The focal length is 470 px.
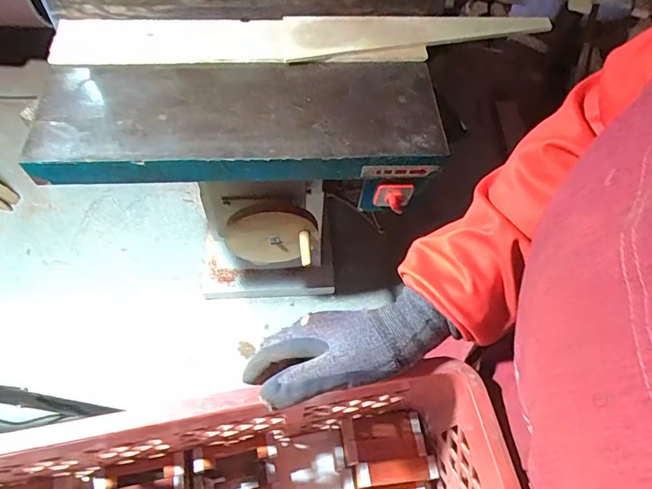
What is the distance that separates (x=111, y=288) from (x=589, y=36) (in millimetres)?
1777

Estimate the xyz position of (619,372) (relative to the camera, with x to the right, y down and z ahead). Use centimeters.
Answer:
(11.2, 4.9, 17.7)

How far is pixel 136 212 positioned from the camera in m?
1.545

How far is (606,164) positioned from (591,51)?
1.671 meters

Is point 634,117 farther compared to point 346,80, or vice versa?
point 346,80

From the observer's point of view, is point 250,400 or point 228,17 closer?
point 250,400

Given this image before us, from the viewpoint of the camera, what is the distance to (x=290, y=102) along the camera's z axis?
0.748 m

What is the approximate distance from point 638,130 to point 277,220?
0.749 meters

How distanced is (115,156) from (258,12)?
0.368 m

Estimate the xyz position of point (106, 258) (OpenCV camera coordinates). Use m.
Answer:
(-0.687, 0.044, 1.459)

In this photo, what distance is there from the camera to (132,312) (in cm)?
142.5

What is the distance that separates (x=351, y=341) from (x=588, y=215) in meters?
0.189

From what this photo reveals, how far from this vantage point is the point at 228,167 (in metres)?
0.704

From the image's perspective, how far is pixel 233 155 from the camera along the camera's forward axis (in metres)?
0.691

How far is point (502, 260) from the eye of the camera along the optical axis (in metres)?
0.349

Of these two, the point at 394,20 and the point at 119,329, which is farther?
the point at 119,329

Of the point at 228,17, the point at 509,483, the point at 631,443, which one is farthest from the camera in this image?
the point at 228,17

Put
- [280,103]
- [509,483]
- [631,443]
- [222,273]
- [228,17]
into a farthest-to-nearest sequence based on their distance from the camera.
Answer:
[222,273] → [228,17] → [280,103] → [509,483] → [631,443]

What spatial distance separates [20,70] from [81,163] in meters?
1.421

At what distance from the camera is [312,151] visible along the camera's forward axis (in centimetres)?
70.1

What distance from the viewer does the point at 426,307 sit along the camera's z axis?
0.362 m

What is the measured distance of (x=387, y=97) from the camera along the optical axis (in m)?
0.776

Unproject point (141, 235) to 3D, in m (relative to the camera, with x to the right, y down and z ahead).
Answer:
(-0.598, -0.031, 1.516)
